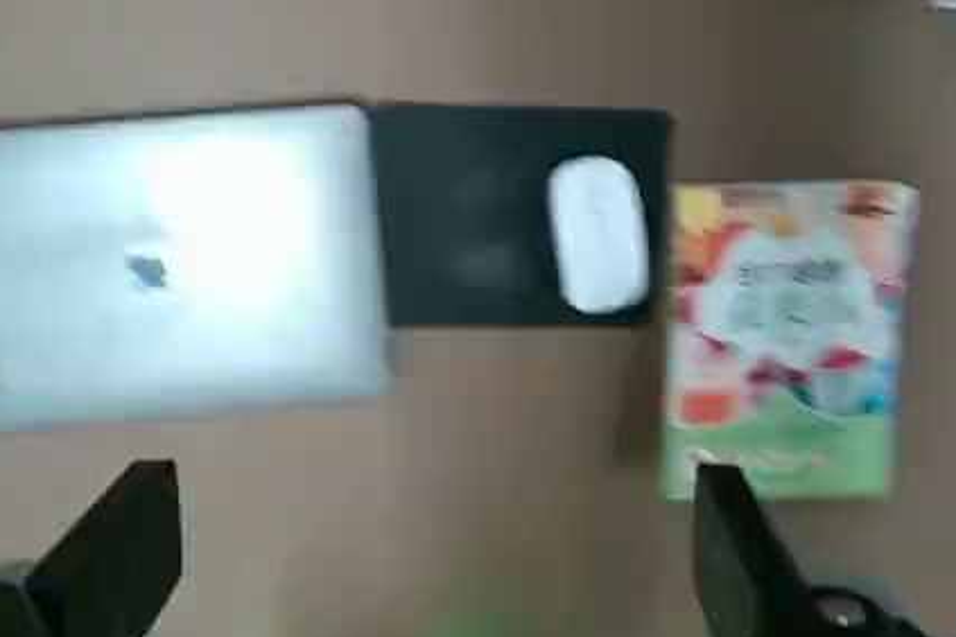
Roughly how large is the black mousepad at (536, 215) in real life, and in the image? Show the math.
Real span ≈ 20.0 cm
Edge pixels: (383, 215), (665, 215)
Span in the image = 665 − 383 = 282 px
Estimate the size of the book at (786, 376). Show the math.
Real span ≈ 24.0 cm
Edge pixels: (782, 496), (795, 184)
Span in the image = √((795 − 782)² + (496 − 184)²) = 312 px
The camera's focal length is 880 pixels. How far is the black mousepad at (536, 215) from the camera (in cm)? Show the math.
Distance from the camera = focal length × real span ÷ span in the image = 880 × 20.0 ÷ 282 = 62.4 cm
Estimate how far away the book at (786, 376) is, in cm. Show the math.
Distance from the camera = focal length × real span ÷ span in the image = 880 × 24.0 ÷ 312 = 67.7 cm
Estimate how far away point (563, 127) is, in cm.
60.2
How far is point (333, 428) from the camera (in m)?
0.648
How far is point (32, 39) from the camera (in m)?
0.548
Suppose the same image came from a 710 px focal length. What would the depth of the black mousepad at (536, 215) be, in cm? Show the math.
Distance from the camera = focal length × real span ÷ span in the image = 710 × 20.0 ÷ 282 = 50.4 cm
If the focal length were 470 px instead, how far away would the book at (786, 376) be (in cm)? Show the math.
Distance from the camera = focal length × real span ÷ span in the image = 470 × 24.0 ÷ 312 = 36.2 cm
